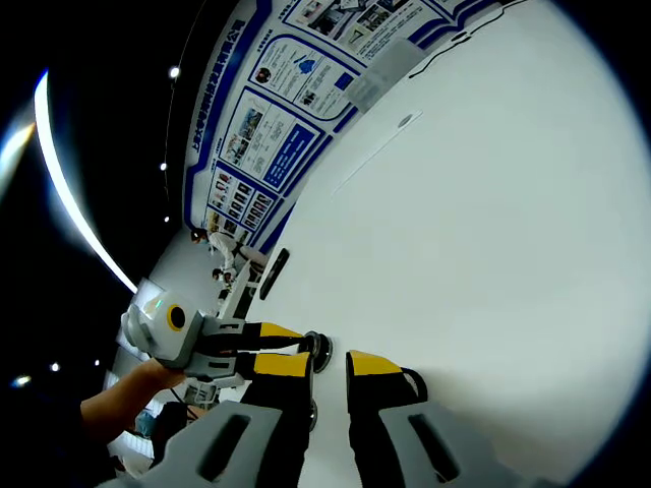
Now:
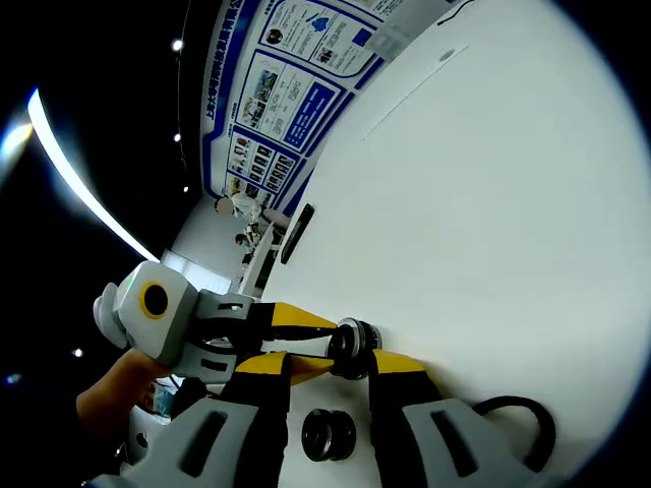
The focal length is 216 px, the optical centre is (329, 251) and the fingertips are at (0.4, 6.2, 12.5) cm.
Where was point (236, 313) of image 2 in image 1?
[234, 330]
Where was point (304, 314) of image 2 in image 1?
[282, 329]
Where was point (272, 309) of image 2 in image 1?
[259, 327]
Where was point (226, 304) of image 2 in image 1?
[225, 325]
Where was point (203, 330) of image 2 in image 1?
[208, 344]
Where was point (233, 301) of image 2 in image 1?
[230, 323]
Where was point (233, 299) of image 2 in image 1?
[230, 321]
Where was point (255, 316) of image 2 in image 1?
[247, 332]
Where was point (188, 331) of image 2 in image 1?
[196, 344]
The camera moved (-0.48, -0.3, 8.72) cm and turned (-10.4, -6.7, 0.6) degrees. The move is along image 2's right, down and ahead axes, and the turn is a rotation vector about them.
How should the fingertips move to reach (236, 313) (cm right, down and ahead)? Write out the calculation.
Match in image 1: (234, 330)
Lens distortion: too large to triangulate
Estimated depth ≈ 15.4 cm
Right of the camera ≈ -7.3 cm
Down from the camera ≈ 4.9 cm
From the fingertips = (right, down, depth) − fingertips = (-7.3, 4.9, 15.4) − (0.4, 6.2, 12.5) = (-7.7, -1.3, 2.9) cm
If I closed now, would that point be between the fingertips? no
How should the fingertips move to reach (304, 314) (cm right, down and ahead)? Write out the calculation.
Match in image 1: (282, 329)
Lens distortion: too large to triangulate
Estimated depth ≈ 14.9 cm
Right of the camera ≈ -1.8 cm
Down from the camera ≈ 4.5 cm
From the fingertips = (right, down, depth) − fingertips = (-1.8, 4.5, 14.9) − (0.4, 6.2, 12.5) = (-2.2, -1.7, 2.4) cm
If I closed now, would that point be between the fingertips? no
